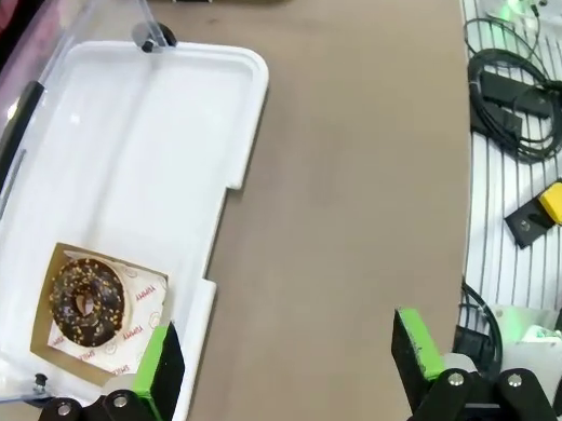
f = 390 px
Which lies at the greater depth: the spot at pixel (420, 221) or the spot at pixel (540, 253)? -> the spot at pixel (540, 253)
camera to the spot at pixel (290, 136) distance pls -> 44.3 cm
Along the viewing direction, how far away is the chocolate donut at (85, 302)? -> 36.5 cm
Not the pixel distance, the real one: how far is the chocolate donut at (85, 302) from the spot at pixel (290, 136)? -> 29.1 cm
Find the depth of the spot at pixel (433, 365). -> 10.3 cm
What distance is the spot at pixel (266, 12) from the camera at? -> 50.2 cm
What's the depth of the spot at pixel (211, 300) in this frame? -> 37.2 cm
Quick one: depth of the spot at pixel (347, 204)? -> 41.7 cm
